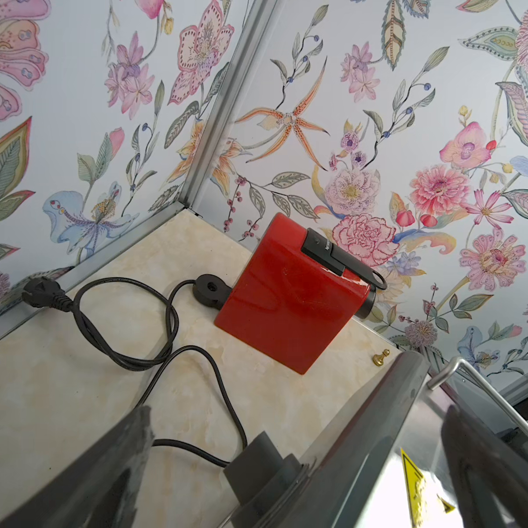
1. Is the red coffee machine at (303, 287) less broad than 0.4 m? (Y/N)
Y.
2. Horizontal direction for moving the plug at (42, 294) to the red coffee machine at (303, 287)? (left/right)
Right.
